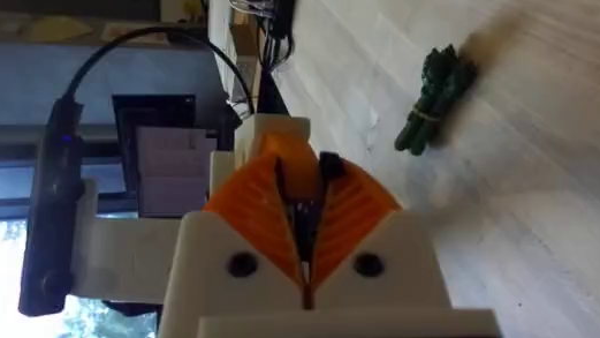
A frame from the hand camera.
**Question:** For the log: distance between the dark green asparagus near (434, 99) and the spot at pixel (74, 329)?
**Answer:** 3.125 m

**Question:** Find the depth of the spot at pixel (92, 332).
**Answer:** 2.814 m

**Question:** Depth check: which is nearer the camera, the spot at pixel (582, 84) or the spot at pixel (74, 329)?
**Answer:** the spot at pixel (582, 84)

**Question:** Less than 0.75 m from the camera: is that where the dark green asparagus near (434, 99) is? Reply YES or NO.
**Answer:** YES

**Question:** Straight-line distance, the spot at pixel (92, 332) to the spot at pixel (344, 302)?
**Answer:** 3.201 m

**Question:** the spot at pixel (8, 200) or the spot at pixel (484, 115) nearer to camera
**Answer:** the spot at pixel (484, 115)

**Question:** Who is nearer to the camera, the spot at pixel (159, 180) or the spot at pixel (344, 302)?
**Answer:** the spot at pixel (344, 302)

